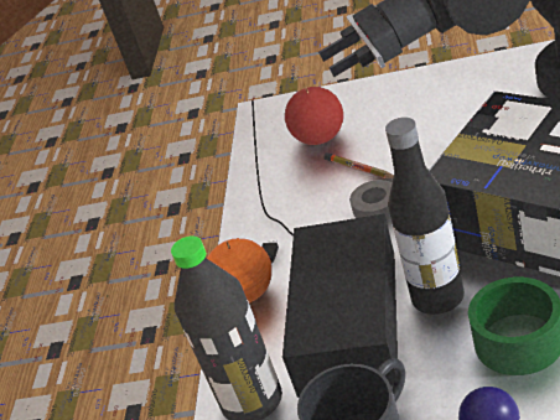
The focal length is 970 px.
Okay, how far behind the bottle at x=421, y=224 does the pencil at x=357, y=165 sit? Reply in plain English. From the viewpoint, the pencil at x=357, y=165 is farther than the bottle at x=421, y=224 by approximately 31.4 centimetres.
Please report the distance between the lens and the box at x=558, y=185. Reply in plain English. From where the picture was taken, the box at x=558, y=185 is about 101.5 centimetres away.
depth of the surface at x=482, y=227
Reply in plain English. From where the picture was taken, the surface at x=482, y=227 is about 107.2 centimetres away.
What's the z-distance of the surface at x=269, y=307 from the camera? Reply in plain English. Measured from the camera, the surface at x=269, y=307 is 113.1 centimetres away.
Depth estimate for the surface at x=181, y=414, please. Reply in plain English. The camera sees the surface at x=181, y=414 at a depth of 203.5 centimetres.
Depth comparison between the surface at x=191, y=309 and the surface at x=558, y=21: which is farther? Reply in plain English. In this photo, of the surface at x=191, y=309 and the surface at x=558, y=21, the more distant one is the surface at x=558, y=21.
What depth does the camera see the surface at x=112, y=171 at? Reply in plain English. The depth of the surface at x=112, y=171 is 285.0 centimetres.
